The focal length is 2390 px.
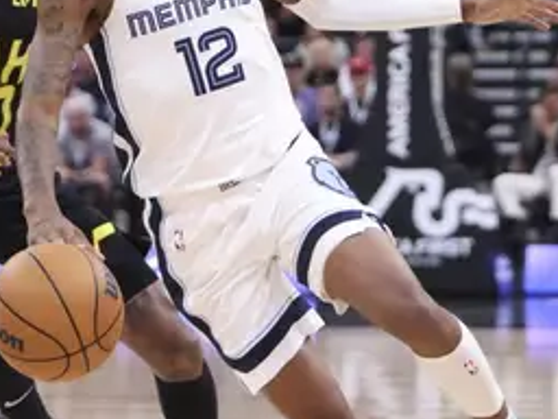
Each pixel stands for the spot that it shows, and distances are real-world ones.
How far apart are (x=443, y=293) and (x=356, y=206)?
8803mm

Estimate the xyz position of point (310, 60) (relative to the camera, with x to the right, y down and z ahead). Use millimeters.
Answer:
(205, -966, 15435)

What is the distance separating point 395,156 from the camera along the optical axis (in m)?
14.1

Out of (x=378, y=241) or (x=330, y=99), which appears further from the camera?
(x=330, y=99)

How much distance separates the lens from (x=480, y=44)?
1761 centimetres

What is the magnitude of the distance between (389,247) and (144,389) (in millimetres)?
4266

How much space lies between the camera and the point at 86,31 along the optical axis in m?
5.52

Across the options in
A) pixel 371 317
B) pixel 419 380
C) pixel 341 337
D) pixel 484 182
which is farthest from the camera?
pixel 484 182

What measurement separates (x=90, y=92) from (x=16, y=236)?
9856 millimetres

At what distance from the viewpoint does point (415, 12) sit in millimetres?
5983

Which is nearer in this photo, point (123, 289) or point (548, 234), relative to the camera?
point (123, 289)

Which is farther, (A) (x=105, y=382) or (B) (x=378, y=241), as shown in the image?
(A) (x=105, y=382)

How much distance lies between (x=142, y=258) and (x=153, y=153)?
0.67 m

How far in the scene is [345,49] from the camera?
15.6 m

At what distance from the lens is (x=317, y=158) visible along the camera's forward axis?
569 centimetres

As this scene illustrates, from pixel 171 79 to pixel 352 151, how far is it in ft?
29.1

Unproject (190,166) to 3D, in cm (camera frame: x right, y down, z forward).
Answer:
(-21, -10, 558)

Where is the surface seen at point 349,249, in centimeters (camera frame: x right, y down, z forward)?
(16, 9, 543)

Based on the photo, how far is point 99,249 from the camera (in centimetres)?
604

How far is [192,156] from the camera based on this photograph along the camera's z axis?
18.3 feet

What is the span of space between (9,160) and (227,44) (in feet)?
2.42

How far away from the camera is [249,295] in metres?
5.59

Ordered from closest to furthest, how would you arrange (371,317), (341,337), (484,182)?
(371,317) < (341,337) < (484,182)
